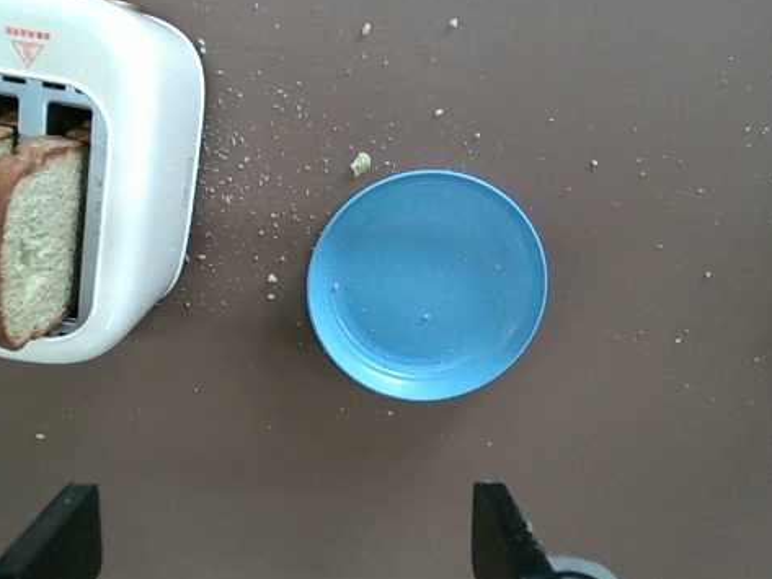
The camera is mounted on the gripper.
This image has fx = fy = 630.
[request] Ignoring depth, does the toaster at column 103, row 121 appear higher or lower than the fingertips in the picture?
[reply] Higher
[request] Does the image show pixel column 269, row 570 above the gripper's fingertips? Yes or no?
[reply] No
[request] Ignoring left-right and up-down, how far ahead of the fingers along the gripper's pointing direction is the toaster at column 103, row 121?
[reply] Approx. 7.7 inches
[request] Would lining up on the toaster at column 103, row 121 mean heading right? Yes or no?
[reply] No
